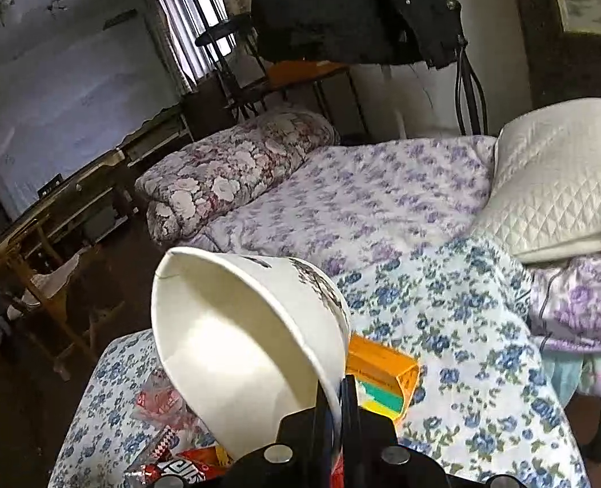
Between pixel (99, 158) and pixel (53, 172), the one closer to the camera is pixel (99, 158).
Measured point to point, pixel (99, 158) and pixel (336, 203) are 5 ft apart.
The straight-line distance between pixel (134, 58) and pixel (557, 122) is 11 ft.
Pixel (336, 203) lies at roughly 3 ft from the camera.
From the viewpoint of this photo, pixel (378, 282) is 1 ft away.
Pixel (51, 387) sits 4 ft from the camera.
